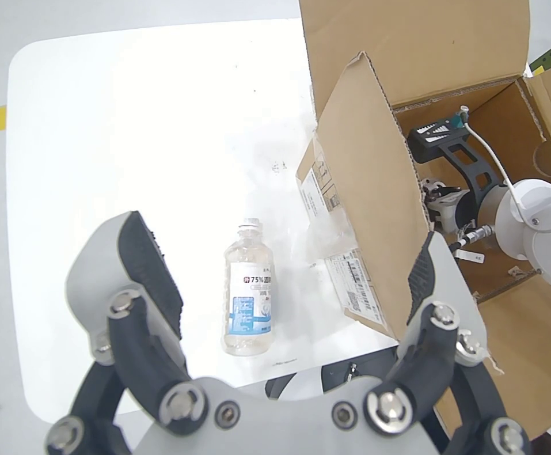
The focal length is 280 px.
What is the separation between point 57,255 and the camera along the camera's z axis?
0.396 meters

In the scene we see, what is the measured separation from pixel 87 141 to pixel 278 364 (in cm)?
44.8

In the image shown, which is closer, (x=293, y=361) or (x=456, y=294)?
(x=456, y=294)

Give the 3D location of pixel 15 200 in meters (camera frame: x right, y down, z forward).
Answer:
(-0.387, -0.040, 0.402)

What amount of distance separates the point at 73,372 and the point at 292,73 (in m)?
0.574

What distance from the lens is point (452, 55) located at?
10.80 inches

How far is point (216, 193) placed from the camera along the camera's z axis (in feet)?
1.417

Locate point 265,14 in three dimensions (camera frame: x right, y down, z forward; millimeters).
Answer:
(-47, -968, 1200)

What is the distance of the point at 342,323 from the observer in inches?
16.60

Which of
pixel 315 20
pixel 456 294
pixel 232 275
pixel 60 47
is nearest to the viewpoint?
pixel 456 294

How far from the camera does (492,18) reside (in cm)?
26.3

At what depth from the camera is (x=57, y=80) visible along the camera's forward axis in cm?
43.2

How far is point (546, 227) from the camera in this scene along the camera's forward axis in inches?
7.51

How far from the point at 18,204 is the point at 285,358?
0.456 metres

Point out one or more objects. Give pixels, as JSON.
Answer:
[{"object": "clear bottle", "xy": [251, 289]}]

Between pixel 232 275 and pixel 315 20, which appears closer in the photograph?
pixel 315 20

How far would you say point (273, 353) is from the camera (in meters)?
0.406

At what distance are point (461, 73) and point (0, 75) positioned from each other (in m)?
1.541
